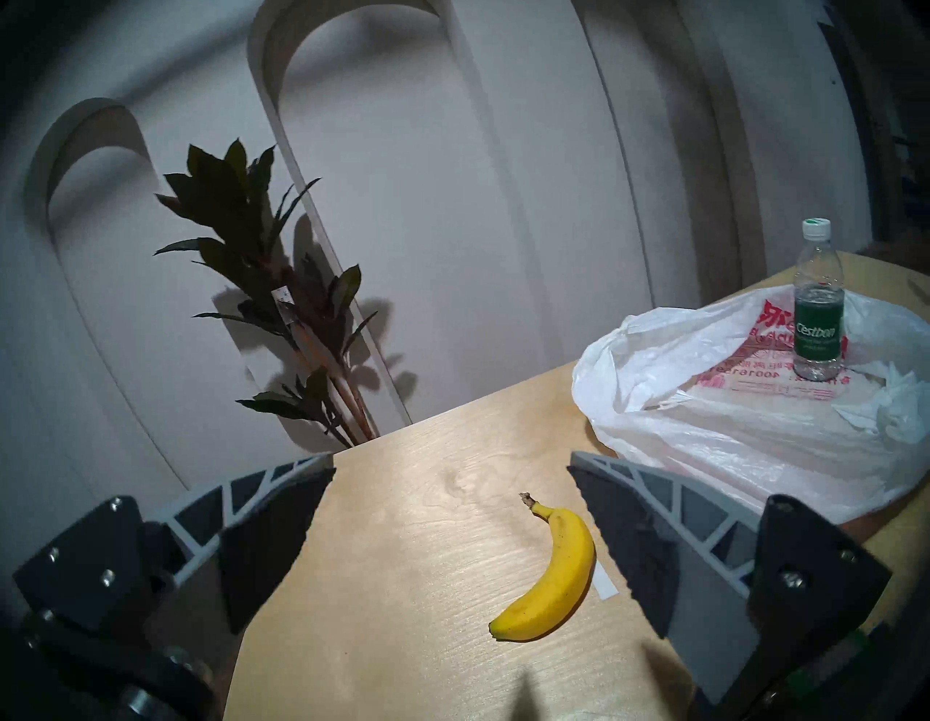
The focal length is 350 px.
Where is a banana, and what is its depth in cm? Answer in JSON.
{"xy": [554, 574], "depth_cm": 25.8}
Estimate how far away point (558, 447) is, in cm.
42.9
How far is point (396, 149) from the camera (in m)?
1.44
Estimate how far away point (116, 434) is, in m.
1.49
